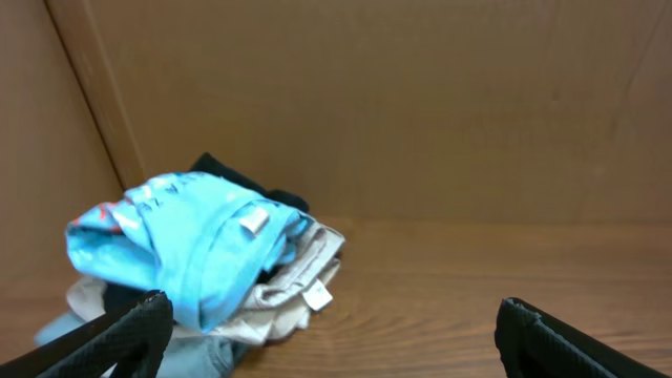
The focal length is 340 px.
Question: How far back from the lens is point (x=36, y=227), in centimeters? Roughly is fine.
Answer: 55 centimeters

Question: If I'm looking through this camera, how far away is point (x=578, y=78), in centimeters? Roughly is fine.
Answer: 50 centimeters

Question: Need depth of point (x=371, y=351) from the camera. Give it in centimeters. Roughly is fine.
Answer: 38 centimeters

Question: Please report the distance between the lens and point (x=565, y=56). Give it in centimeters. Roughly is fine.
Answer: 49 centimeters

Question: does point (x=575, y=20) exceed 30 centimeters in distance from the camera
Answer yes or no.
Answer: yes

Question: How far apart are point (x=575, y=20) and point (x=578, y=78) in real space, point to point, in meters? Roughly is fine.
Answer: 0.08 meters

